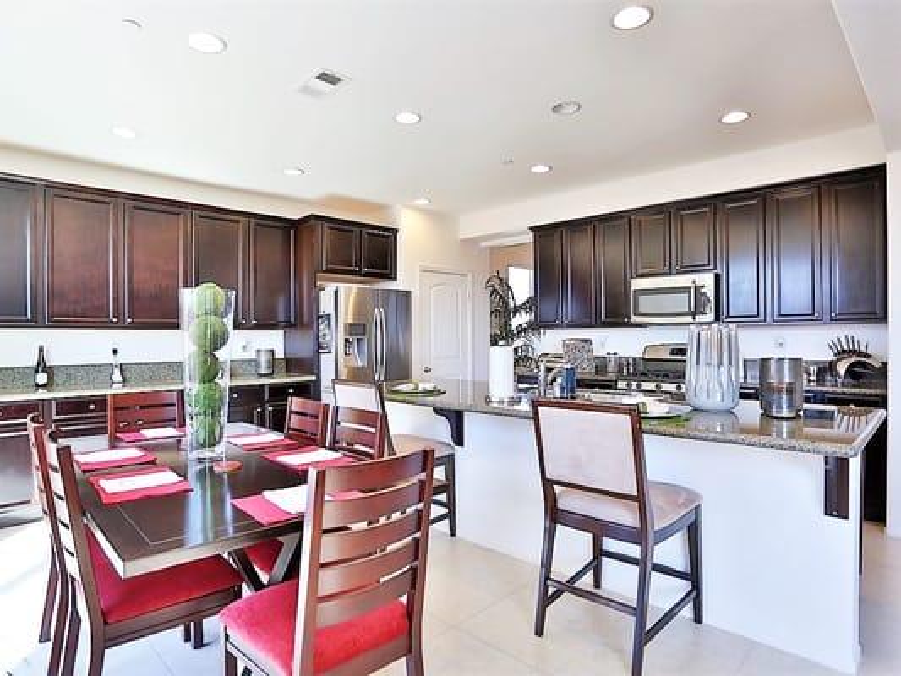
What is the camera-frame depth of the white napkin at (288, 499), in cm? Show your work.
Opposite edges: (262, 495), (309, 487)
Physical size across the line of sight: about 14.5 cm
Apparent size = sqrt((309 - 262)^2 + (495 - 487)^2) = 48 px
Focal length: about 540 px
Depth = focal length * physical size / apparent size = 540 * 14.5 / 48 = 163.1 cm
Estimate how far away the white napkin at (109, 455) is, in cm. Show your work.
Opposite edges: (75, 459), (143, 451)
Physical size across the line of sight: about 28.1 cm
Apparent size = sqrt((143 - 75)^2 + (459 - 451)^2) = 68 px
Depth = focal length * physical size / apparent size = 540 * 28.1 / 68 = 223.1 cm
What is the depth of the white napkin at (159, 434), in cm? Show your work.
Opposite edges: (140, 435), (182, 431)
Physical size across the line of sight: about 21.3 cm
Apparent size = sqrt((182 - 140)^2 + (435 - 431)^2) = 42 px
Depth = focal length * physical size / apparent size = 540 * 21.3 / 42 = 273.9 cm
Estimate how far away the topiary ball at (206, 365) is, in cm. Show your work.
Opposite edges: (187, 367), (221, 367)
Physical size across the line of sight: about 13.0 cm
Apparent size = 221 - 187 = 34 px
Depth = focal length * physical size / apparent size = 540 * 13.0 / 34 = 206.5 cm
